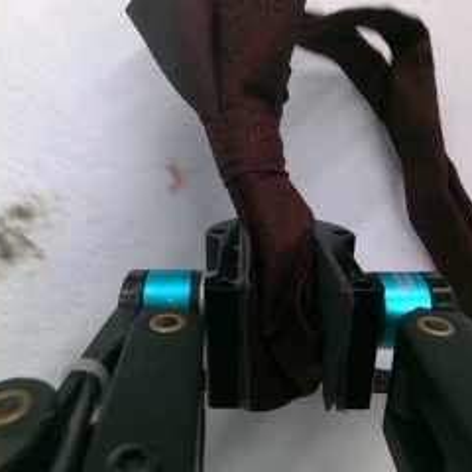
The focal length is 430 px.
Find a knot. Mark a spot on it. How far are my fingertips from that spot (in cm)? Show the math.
Where the fingertips would meet: at (272, 264), depth: about 11.4 cm
Knot: at (242, 132), depth: about 8.9 cm
Ahead = object depth - fingertip depth = 8.9 - 11.4 = -2.5 cm
Right of the fingertips: about -0.8 cm
Down from the fingertips: about -2.9 cm
Total distance = sqrt(ahead^2 + right^2 + down^2) = sqrt((-2.5)^2 + (-0.8)^2 + (-2.9)^2) = 3.9 cm
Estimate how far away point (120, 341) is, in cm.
7.5
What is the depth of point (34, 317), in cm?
12.5
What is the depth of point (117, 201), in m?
0.14
